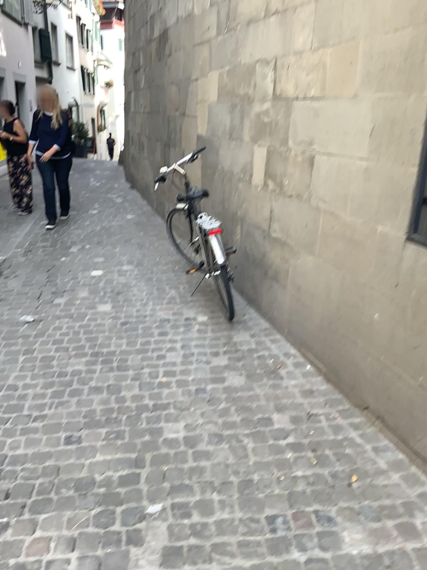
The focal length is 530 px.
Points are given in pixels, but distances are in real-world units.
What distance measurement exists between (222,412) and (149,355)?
751mm

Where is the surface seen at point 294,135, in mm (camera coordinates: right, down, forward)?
(511, -940, 3324)

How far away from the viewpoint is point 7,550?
191 centimetres

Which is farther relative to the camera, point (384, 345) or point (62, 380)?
point (62, 380)

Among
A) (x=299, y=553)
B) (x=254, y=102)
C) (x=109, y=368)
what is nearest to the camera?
(x=299, y=553)

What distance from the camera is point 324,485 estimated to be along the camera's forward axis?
2.17m

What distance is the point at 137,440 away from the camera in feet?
8.12

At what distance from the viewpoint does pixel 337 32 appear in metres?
2.80

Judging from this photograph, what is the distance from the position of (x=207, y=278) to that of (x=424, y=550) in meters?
2.88

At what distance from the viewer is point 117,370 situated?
10.1 ft

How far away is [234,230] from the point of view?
14.9 feet

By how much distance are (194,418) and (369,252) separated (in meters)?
1.18

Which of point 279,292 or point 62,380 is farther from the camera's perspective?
point 279,292

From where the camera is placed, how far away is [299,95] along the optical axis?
323 cm

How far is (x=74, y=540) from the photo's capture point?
193 cm

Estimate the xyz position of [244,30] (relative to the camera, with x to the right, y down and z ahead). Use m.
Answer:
(0.24, -1.99, 4.11)

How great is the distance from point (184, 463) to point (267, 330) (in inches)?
56.9

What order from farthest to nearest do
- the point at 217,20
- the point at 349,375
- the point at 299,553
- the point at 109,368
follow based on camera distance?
the point at 217,20
the point at 109,368
the point at 349,375
the point at 299,553

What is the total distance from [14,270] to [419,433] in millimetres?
3825

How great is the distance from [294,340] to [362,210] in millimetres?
1089

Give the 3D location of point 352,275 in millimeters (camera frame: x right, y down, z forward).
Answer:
(725, -50, 2782)

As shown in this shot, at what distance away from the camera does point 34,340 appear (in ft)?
11.4

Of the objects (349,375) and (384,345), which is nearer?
(384,345)
